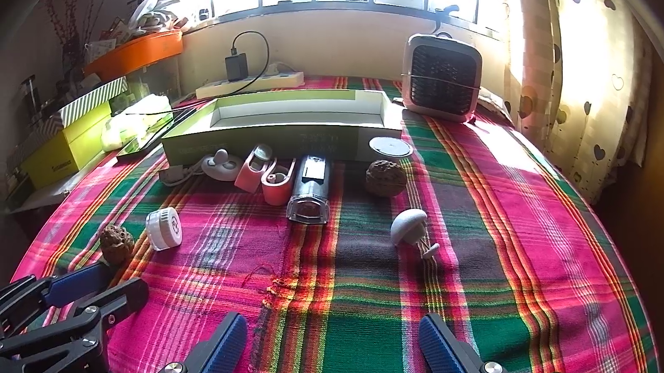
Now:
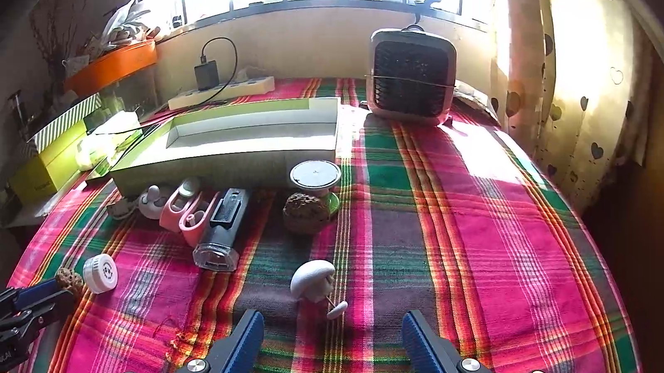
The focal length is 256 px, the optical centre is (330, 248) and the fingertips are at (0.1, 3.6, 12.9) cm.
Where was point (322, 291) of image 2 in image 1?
[419, 235]
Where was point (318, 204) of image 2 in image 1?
[399, 170]
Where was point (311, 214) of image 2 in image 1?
[394, 177]
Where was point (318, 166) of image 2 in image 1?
[392, 141]
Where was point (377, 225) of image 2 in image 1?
[439, 194]
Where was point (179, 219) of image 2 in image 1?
[260, 178]
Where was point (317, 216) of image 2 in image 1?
[398, 180]
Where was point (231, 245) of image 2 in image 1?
[326, 198]
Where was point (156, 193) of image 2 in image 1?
[224, 156]
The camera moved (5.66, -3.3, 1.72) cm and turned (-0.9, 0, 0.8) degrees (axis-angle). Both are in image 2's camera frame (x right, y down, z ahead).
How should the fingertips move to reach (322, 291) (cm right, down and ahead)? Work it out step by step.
Same point in image 1: (419, 235)
Lens distortion: small
Corrected for the turn = (419, 235) rotated by (0.9, 0, -0.8) degrees = (419, 230)
Parallax in x = 419 − 322 = 97 px
Pixels from centre = 419 − 330 = 89 px
Depth = (focal length × move right − pixels from centre × move ahead) ÷ parallax = (256 × 5.66 − 89 × 1.72) ÷ 97 = (1448.96 − 153.08) ÷ 97 = 1295.88 ÷ 97 = 13.4 cm
Right of the camera = (x − centre x) × depth ÷ focal length = (322 − 330) × 13.4 ÷ 256 = -0.4 cm
Down from the camera = (y − centre y) × depth ÷ focal length = (291 − 248) × 13.4 ÷ 256 = 2.3 cm
From the fingertips = (right, down, depth) − fingertips = (-0.4, 2.3, 13.4) − (0.1, 3.6, 12.9) = (-0.5, -1.3, 0.5) cm
Is that point where the fingertips would close? maybe
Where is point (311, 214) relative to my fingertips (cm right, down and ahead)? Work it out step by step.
Same point in image 1: (394, 177)
Lens distortion: small
Corrected for the turn = (394, 177) rotated by (0.9, 0, -0.8) degrees = (393, 172)
Parallax in x = 393 − 311 = 82 px
Pixels from centre = 393 − 330 = 63 px
Depth = (focal length × move right − pixels from centre × move ahead) ÷ parallax = (256 × 5.66 − 63 × 1.72) ÷ 82 = (1448.96 − 108.36) ÷ 82 = 1340.6 ÷ 82 = 16.3 cm
Right of the camera = (x − centre x) × depth ÷ focal length = (311 − 330) × 16.3 ÷ 256 = -1.2 cm
Down from the camera = (y − centre y) × depth ÷ focal length = (214 − 248) × 16.3 ÷ 256 = -2.2 cm
From the fingertips = (right, down, depth) − fingertips = (-1.2, -2.2, 16.3) − (0.1, 3.6, 12.9) = (-1.3, -5.8, 3.4) cm
Is that point where the fingertips would close? no
